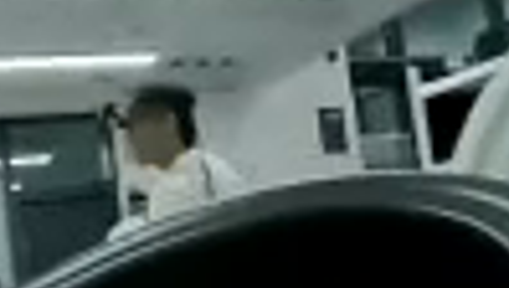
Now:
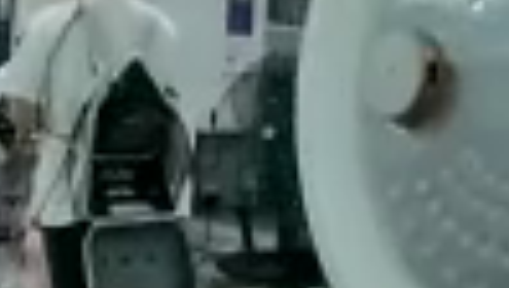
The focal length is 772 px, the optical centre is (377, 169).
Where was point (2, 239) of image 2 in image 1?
out of view
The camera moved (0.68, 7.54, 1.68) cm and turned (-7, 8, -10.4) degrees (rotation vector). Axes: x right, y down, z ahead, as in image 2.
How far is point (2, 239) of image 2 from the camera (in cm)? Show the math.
In image 1: out of view, so can't triangulate
Depth ≈ 419.4 cm
